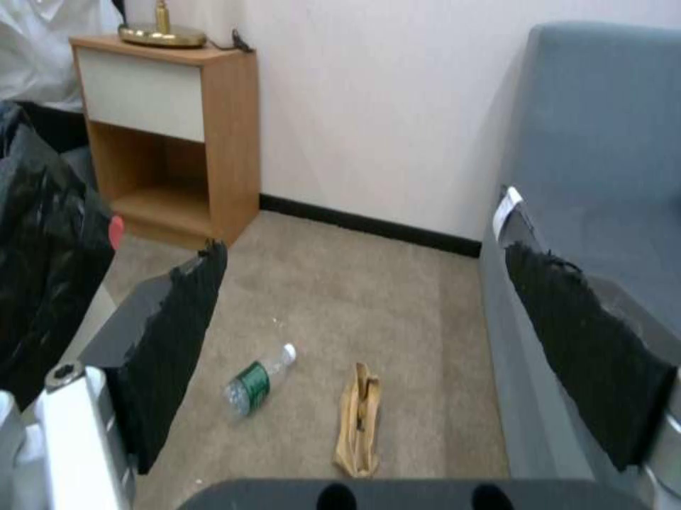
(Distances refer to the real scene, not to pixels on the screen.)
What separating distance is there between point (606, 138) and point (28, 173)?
1.100 metres

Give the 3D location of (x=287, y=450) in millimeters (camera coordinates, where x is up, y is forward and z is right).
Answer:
(-280, 653, -103)

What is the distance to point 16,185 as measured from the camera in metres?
0.306

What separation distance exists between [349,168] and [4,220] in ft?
3.319

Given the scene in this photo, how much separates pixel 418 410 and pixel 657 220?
58.7cm

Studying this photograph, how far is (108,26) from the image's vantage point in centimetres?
114.1

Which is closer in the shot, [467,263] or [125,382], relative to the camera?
[125,382]

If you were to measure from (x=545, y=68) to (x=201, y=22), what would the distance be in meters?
1.073

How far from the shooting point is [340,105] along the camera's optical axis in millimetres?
1173

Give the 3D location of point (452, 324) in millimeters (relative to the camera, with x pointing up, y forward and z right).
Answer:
(-148, 968, 310)

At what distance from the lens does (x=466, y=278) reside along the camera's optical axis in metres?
1.137

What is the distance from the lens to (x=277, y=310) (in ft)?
3.054

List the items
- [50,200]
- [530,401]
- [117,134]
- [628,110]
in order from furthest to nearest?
1. [117,134]
2. [628,110]
3. [530,401]
4. [50,200]

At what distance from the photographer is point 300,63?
1.158m

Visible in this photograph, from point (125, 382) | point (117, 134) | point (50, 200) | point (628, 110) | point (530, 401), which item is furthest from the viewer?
point (117, 134)

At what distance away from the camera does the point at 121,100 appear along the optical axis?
953 mm

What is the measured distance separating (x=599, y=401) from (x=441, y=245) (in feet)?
3.935

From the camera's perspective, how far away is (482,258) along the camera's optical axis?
114.8 cm

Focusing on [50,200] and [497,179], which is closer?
[50,200]

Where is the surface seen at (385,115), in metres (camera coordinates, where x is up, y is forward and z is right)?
(0.343, 1.151, 0.144)

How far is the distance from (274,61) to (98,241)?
942mm

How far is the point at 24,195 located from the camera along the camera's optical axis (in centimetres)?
31.1

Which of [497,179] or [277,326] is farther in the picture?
[497,179]
